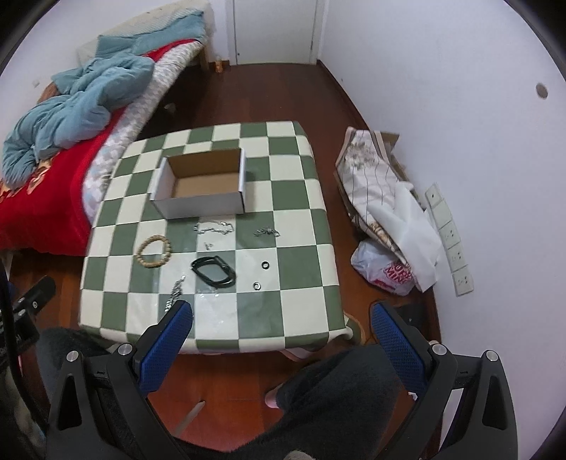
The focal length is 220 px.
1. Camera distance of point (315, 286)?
It's about 380 mm away.
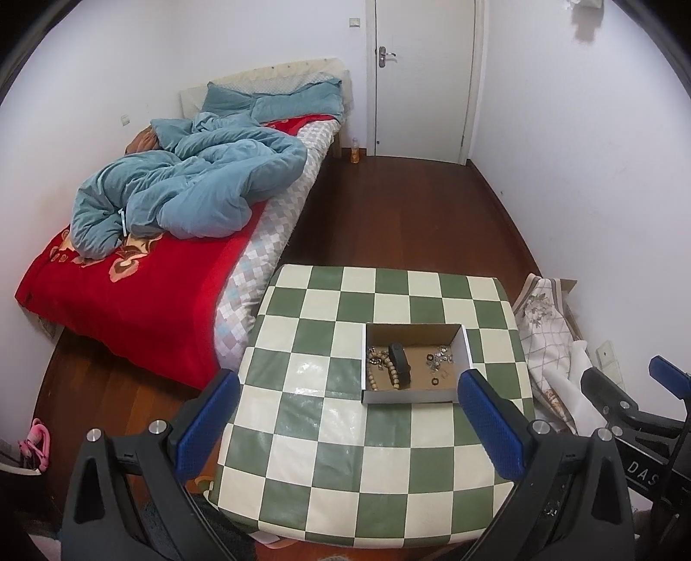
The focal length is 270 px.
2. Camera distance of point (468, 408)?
It's about 98 mm away.
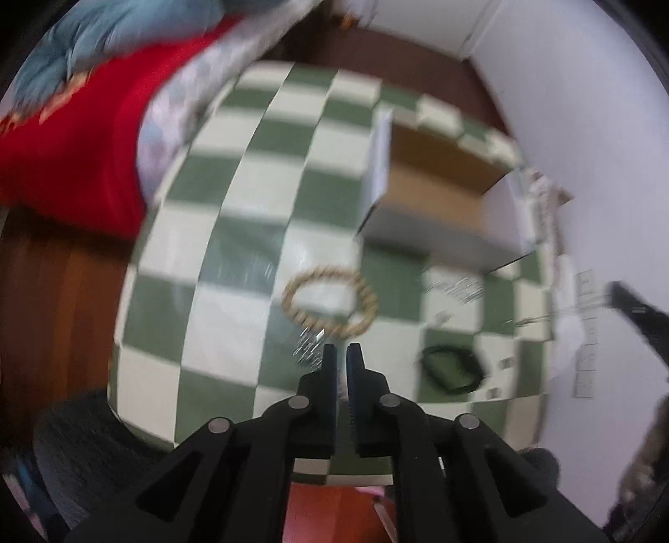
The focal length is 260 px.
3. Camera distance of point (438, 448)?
It's about 63 mm away.
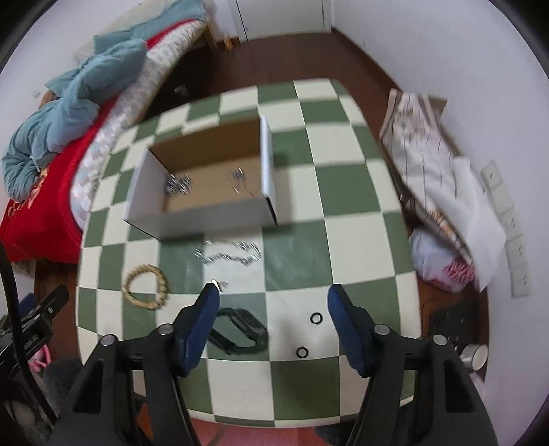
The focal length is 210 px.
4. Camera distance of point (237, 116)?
It's about 341 mm away.
